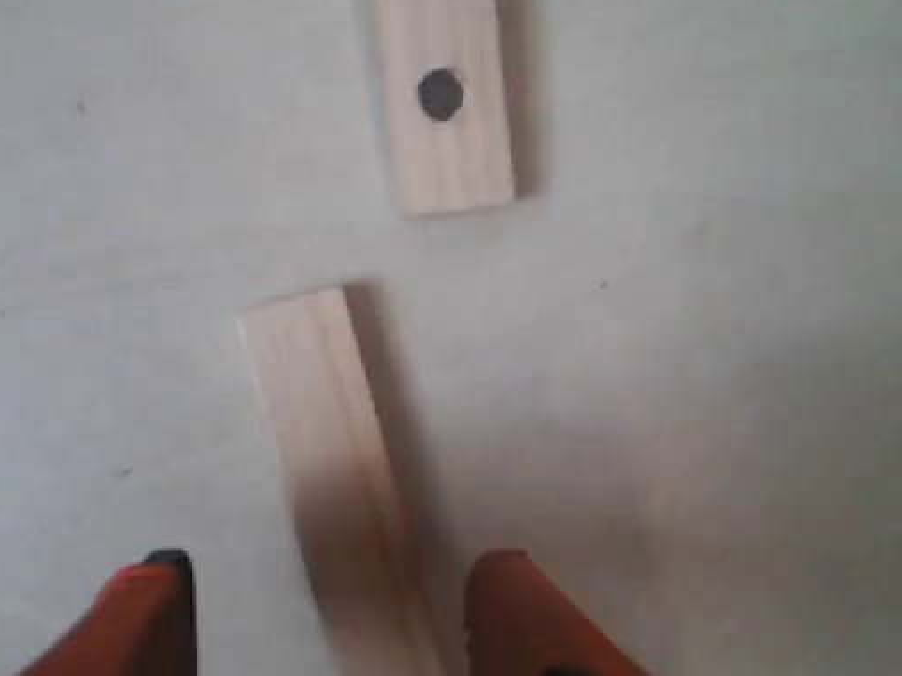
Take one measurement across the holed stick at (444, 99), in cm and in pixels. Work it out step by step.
Real span: about 1.8 cm
Opposite edges: (382, 107), (506, 92)
Apparent span = sqrt((506 - 382)^2 + (107 - 92)^2) = 125 px
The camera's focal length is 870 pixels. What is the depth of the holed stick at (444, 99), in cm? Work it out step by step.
Depth = focal length * real span / apparent span = 870 * 1.8 / 125 = 12.5 cm
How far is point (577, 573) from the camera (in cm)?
14.5
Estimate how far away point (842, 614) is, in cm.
14.5
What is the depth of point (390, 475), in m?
0.14
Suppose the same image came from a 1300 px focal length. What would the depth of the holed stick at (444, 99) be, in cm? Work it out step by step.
Depth = focal length * real span / apparent span = 1300 * 1.8 / 125 = 18.7 cm
